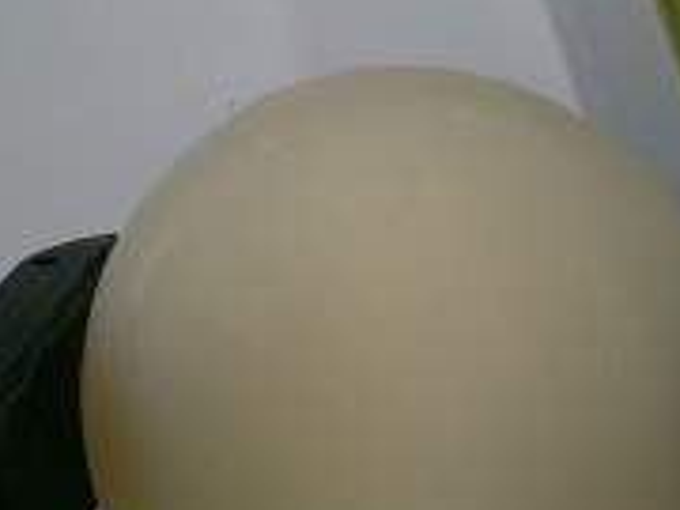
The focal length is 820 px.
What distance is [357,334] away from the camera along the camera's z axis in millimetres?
71

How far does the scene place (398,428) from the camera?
0.071m

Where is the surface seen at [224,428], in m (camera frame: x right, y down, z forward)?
(-0.010, 0.015, 0.073)

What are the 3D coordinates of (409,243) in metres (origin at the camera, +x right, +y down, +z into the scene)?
(0.006, -0.001, 0.071)

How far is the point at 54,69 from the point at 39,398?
0.141 m

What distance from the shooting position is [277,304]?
0.237 feet

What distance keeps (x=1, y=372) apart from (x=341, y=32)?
141mm

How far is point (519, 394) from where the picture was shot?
0.071 meters

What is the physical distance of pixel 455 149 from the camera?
0.073 metres

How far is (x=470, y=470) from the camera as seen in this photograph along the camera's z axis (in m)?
0.071

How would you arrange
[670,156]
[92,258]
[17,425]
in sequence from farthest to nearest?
[670,156]
[92,258]
[17,425]

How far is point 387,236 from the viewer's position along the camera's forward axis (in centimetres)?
7.1

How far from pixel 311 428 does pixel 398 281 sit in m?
0.015

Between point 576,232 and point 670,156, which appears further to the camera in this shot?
point 670,156

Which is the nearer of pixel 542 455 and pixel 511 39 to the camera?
pixel 542 455

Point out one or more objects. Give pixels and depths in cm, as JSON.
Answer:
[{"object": "cream ball", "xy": [409, 375], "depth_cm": 7.1}]

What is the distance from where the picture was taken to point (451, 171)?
2.86 inches

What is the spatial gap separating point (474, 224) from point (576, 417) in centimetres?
1.9
